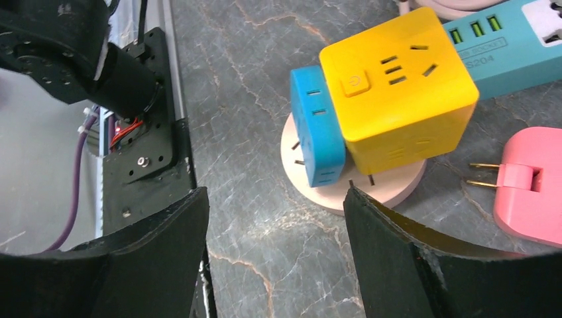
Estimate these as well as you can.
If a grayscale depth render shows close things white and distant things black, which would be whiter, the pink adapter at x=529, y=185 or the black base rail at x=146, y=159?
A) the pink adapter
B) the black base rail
A
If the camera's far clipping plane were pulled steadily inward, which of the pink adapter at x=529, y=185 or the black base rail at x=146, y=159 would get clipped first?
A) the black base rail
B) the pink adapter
A
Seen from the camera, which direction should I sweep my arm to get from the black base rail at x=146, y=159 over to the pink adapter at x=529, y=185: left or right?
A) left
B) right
B
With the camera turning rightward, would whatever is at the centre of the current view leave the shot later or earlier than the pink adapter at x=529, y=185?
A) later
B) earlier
B
